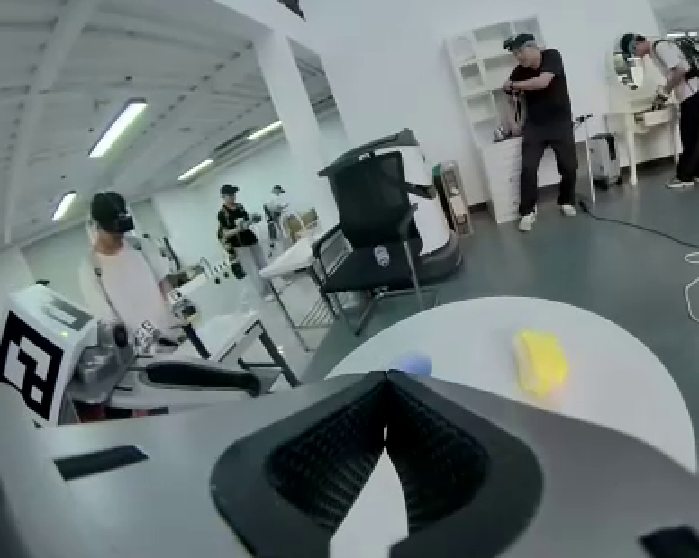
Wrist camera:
I'd like the distance from the camera to point (296, 20). No need to be exact.
=> 2.1m
Distance between point (215, 351) and point (363, 188) please
No need to be exact.
=> 1.2m
Measure how much further back point (253, 123) is relative to point (480, 251). No need to be exact.
=> 2.3m
For this image, determine the depth of point (363, 188). No need to be exact.
=> 1.6m
How far does the camera sit from point (332, 6)? No need to be exact.
=> 2.1m
